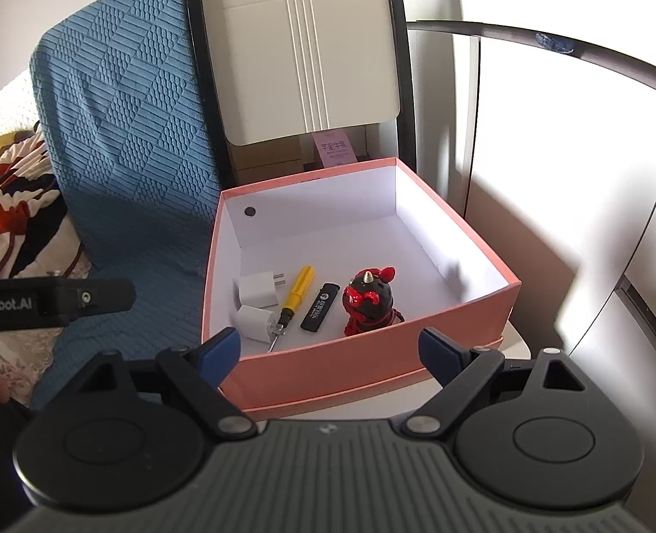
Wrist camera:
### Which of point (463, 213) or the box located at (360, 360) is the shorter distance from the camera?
The box located at (360, 360).

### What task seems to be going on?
Picking items from a box

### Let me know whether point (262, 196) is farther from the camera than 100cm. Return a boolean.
False

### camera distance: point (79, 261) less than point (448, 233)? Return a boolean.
False

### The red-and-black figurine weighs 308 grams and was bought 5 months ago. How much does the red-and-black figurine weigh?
The red-and-black figurine weighs 308 grams.

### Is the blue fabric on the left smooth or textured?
Textured

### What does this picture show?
A black gripper faces an open pink box with a white interior holding two white plugs, a yellow-handled screwdriver, a small black stick-like item and a red-and-black figurine, with blue fabric and white cabinets around it.

